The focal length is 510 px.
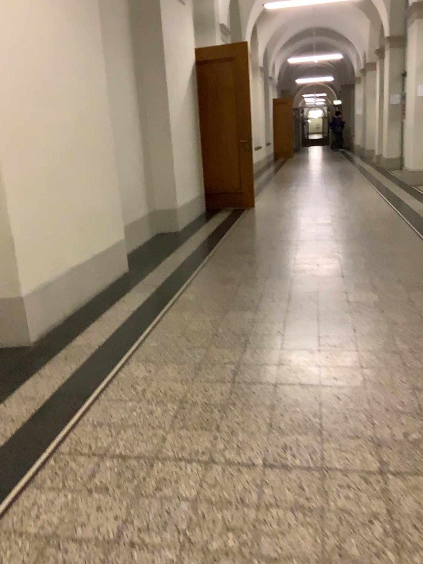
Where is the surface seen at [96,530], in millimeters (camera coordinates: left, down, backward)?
(350, 755, -1582)

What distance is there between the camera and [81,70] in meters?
3.67

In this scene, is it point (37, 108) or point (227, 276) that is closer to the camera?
point (37, 108)

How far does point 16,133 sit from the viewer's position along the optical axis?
112 inches

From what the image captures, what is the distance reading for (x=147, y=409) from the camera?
7.45 ft

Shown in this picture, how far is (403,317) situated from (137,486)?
2025mm

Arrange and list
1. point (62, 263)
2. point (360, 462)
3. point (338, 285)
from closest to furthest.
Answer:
point (360, 462) → point (62, 263) → point (338, 285)

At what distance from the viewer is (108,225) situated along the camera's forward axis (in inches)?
165

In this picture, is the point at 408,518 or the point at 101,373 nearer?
the point at 408,518

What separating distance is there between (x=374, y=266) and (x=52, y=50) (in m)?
2.86

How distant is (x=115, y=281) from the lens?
4.31m

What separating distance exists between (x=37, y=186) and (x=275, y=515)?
233cm

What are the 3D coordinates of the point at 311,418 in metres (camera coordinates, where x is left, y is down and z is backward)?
(-0.41, 0.56, -2.11)

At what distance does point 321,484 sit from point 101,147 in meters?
3.14

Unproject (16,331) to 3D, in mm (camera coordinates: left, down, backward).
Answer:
(1155, 295, -3053)

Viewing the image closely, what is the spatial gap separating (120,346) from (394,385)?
1512 mm

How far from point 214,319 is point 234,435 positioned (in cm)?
135

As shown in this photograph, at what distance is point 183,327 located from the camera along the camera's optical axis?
10.6 ft

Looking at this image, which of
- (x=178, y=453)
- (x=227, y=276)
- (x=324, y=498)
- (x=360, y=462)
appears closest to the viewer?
(x=324, y=498)

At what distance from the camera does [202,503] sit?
65.6 inches

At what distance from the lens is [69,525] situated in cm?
161

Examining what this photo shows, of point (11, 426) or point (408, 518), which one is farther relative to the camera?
point (11, 426)

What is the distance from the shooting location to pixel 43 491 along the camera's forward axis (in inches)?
70.0
